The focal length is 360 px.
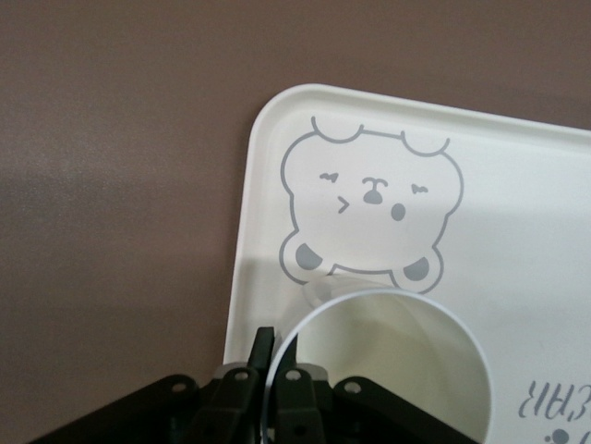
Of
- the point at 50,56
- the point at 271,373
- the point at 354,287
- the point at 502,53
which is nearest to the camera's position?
the point at 271,373

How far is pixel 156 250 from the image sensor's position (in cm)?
19.0

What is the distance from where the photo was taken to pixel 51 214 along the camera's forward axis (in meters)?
0.18

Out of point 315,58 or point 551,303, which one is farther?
point 551,303

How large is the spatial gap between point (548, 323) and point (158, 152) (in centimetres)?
24.6

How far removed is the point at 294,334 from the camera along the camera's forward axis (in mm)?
134

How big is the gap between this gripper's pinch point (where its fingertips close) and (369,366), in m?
0.06

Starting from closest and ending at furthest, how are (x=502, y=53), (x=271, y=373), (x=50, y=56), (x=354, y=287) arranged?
(x=271, y=373), (x=354, y=287), (x=50, y=56), (x=502, y=53)

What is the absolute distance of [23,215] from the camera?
182 millimetres

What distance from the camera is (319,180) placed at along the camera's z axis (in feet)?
0.63

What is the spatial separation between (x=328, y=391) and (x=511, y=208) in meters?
0.16

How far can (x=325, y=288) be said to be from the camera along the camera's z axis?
0.18 m

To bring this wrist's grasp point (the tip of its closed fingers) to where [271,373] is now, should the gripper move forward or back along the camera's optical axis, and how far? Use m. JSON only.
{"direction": "back", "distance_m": 0.042}

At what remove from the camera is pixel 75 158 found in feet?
0.60

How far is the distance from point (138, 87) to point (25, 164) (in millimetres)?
70

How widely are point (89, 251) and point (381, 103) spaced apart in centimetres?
17.3

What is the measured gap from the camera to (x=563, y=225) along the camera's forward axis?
21.1 cm

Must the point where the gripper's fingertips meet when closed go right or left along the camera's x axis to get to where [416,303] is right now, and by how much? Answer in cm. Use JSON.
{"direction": "right", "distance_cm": 6.7}

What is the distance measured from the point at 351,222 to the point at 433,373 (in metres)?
0.08

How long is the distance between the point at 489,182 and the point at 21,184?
253mm

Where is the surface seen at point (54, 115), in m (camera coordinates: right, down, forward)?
(-0.124, -0.056, 0.181)

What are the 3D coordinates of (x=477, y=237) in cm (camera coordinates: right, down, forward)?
(10.4, 0.6, 20.6)

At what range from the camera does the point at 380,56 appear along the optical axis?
0.20 meters

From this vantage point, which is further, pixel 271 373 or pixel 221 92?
pixel 221 92

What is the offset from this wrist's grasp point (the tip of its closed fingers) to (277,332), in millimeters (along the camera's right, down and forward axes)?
(0, -10, 12)

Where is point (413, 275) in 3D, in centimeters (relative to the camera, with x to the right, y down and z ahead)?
(6.5, 2.8, 20.3)

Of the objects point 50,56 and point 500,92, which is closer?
point 50,56
